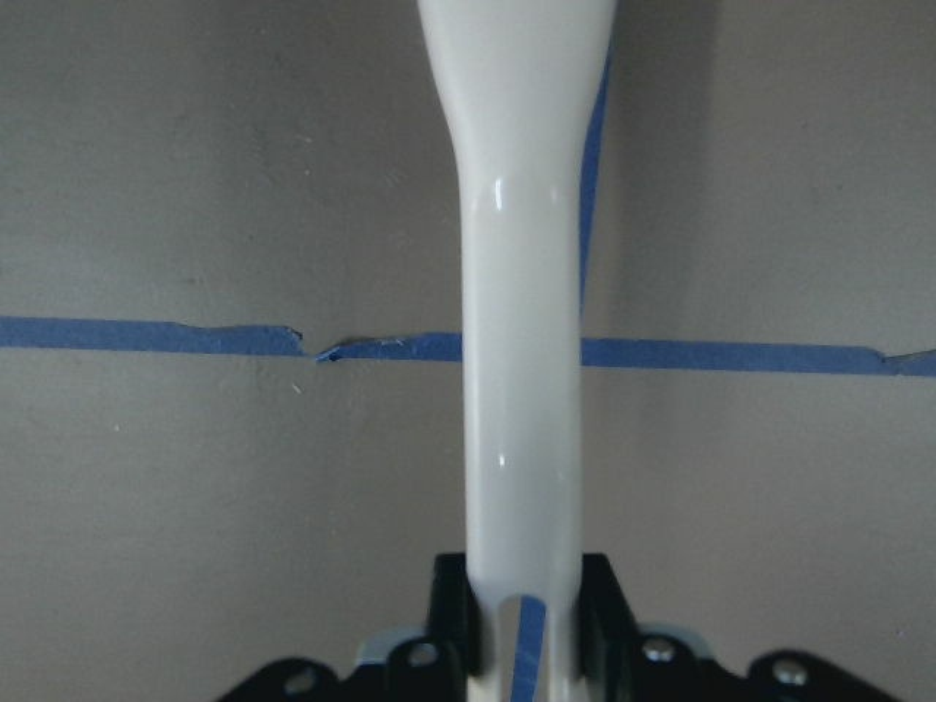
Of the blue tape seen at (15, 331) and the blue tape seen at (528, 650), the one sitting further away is the blue tape seen at (528, 650).
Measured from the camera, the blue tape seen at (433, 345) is 8.5 inches away.
